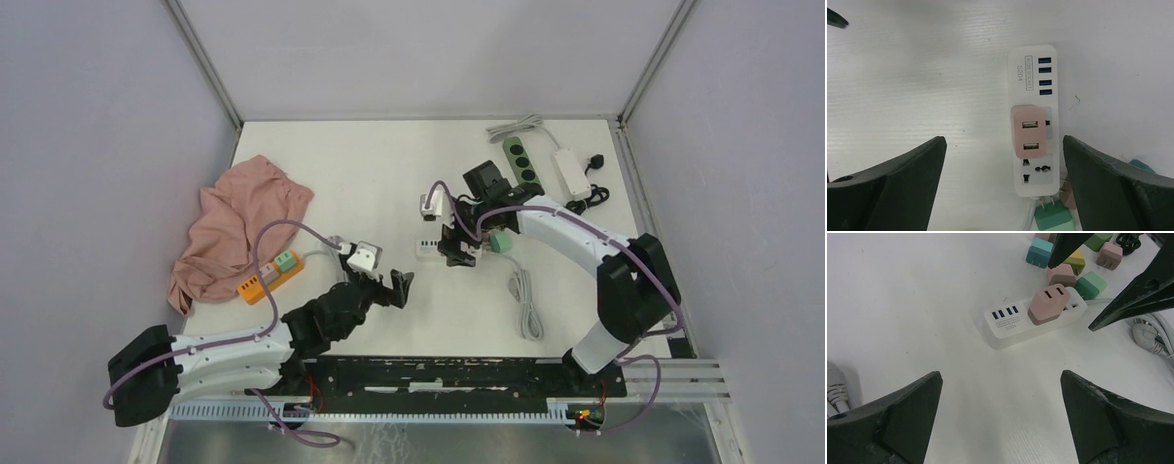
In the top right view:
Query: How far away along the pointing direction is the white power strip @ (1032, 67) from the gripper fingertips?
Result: 8.6 centimeters
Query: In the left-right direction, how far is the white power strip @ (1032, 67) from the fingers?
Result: 2.8 centimeters to the right
